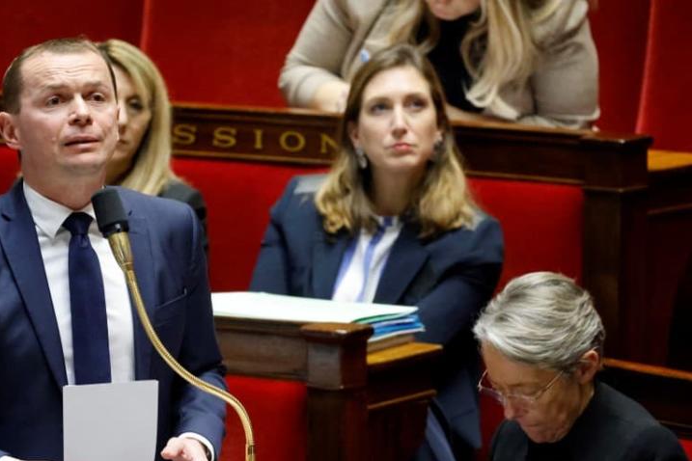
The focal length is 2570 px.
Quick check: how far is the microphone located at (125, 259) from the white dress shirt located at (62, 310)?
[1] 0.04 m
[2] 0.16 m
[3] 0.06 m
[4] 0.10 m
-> [2]
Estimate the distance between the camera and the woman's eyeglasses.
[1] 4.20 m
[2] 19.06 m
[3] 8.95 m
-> [1]
